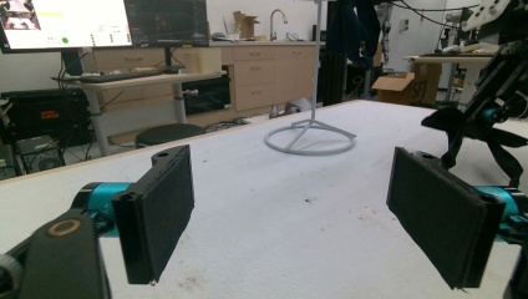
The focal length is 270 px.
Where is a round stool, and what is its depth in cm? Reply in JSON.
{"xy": [167, 133], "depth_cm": 121.8}
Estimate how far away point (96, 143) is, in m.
2.352
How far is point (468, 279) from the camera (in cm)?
6.4
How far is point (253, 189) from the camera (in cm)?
27.4
